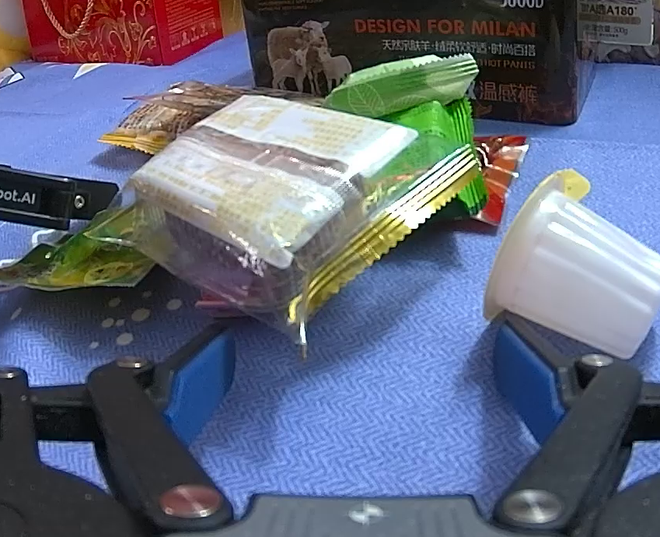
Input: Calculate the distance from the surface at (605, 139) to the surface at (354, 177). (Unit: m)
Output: 0.170
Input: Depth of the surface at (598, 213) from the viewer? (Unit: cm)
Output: 20.7
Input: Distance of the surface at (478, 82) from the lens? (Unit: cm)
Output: 29.3
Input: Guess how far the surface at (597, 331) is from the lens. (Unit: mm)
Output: 144
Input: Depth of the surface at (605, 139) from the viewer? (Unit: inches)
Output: 10.3
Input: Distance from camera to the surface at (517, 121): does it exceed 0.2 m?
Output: Yes
